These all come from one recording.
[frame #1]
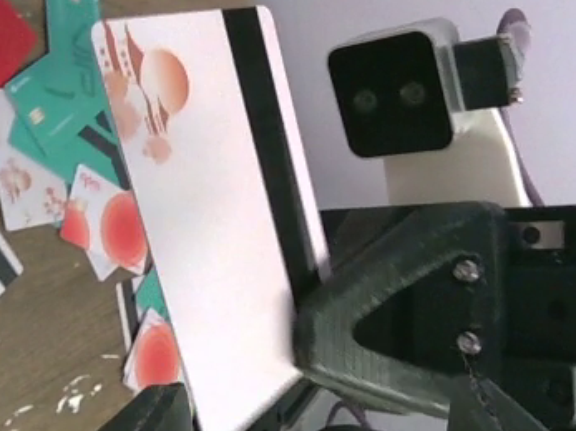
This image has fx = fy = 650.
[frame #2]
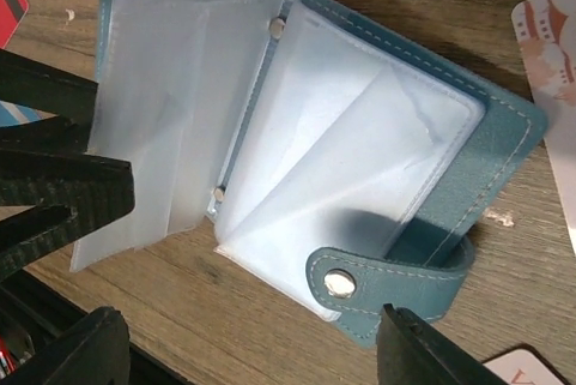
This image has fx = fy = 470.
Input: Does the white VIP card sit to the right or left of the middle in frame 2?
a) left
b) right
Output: b) right
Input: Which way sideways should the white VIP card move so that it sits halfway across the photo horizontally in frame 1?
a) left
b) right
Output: b) right
